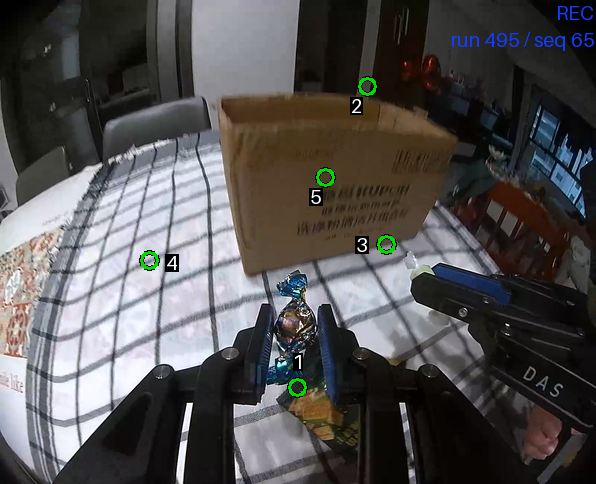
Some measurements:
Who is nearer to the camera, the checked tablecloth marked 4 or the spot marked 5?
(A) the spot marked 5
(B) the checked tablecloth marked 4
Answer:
(A) the spot marked 5
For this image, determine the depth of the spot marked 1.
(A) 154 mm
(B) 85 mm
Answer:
(A) 154 mm
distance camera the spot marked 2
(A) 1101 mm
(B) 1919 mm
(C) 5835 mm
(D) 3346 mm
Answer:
(B) 1919 mm
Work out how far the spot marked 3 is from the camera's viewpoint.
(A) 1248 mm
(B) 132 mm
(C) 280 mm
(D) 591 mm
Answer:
(C) 280 mm
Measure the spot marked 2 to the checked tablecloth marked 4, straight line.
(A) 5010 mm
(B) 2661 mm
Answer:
(B) 2661 mm
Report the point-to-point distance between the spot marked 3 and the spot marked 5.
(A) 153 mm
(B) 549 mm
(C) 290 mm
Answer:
(A) 153 mm
